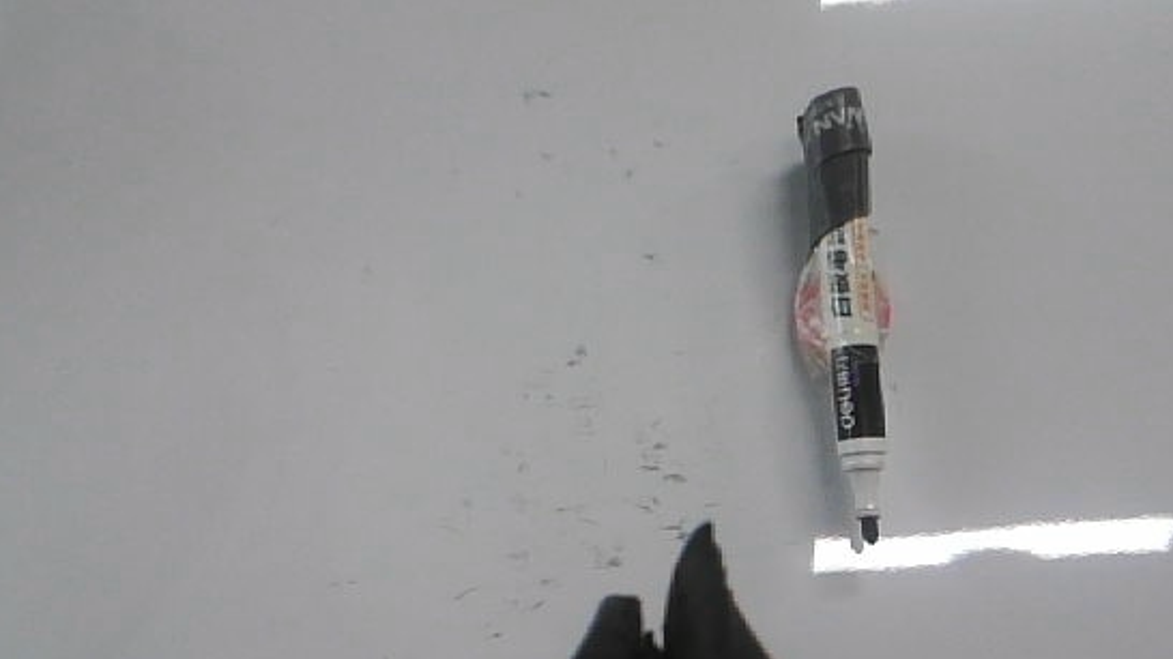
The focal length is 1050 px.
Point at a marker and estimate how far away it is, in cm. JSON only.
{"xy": [849, 316], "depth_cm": 31.1}
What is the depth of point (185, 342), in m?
0.349
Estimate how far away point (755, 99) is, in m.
0.351
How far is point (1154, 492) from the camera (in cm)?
32.2
